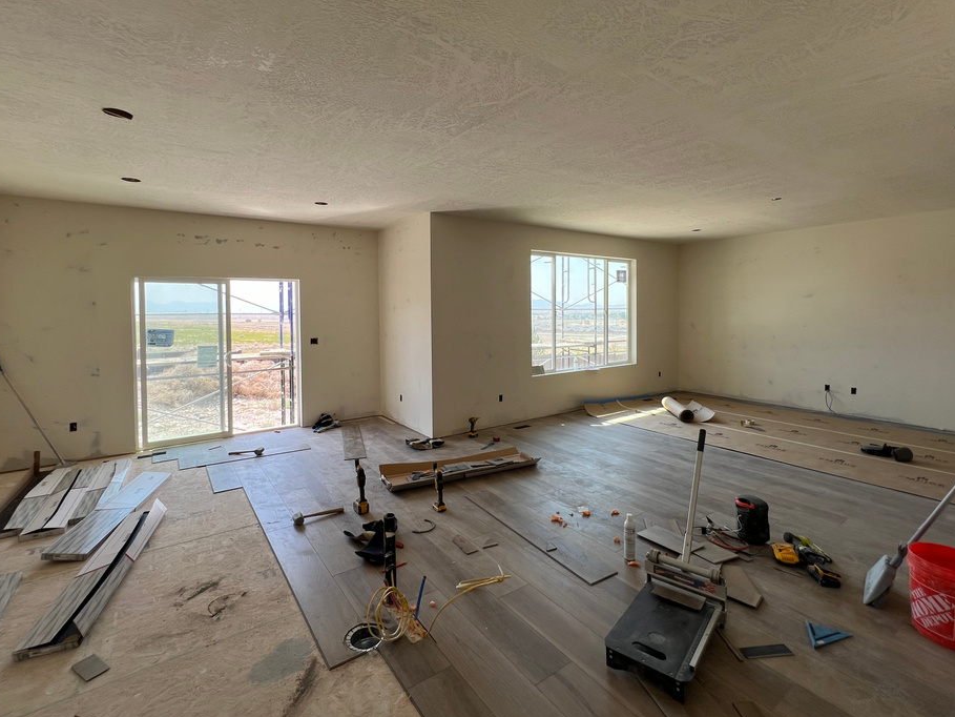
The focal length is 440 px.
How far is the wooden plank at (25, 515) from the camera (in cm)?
332.4
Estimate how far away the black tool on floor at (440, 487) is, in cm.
342.6
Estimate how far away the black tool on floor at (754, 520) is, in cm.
289.5
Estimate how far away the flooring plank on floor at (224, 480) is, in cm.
403.9
